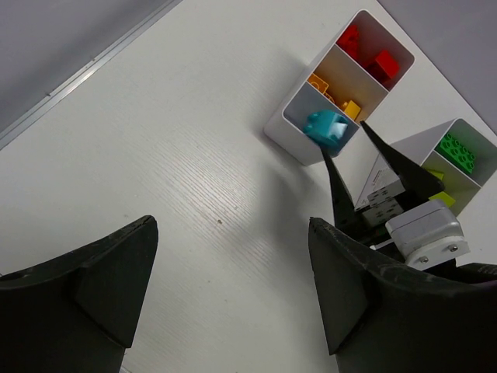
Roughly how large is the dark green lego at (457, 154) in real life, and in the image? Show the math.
Actual size ≈ 6.0 cm
Edge pixels: (441, 140), (473, 168)
Size in pixels = sqrt((473 - 441)^2 + (168 - 140)^2) = 43 px
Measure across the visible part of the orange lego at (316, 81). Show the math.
Actual size ≈ 2.8 cm
Edge pixels: (309, 76), (325, 89)
Size in pixels = sqrt((325 - 309)^2 + (89 - 76)^2) = 21 px
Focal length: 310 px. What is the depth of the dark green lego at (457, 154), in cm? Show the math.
Distance = focal length * actual size / size in pixels = 310 * 6.0 / 43 = 43.3 cm
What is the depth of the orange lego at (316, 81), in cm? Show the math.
Distance = focal length * actual size / size in pixels = 310 * 2.8 / 21 = 41.3 cm
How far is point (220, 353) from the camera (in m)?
0.393
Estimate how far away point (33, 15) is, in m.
0.309
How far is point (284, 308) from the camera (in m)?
0.425
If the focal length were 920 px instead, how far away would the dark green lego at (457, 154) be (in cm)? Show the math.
Distance = focal length * actual size / size in pixels = 920 * 6.0 / 43 = 128.4 cm
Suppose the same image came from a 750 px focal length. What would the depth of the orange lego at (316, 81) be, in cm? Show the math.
Distance = focal length * actual size / size in pixels = 750 * 2.8 / 21 = 100.0 cm
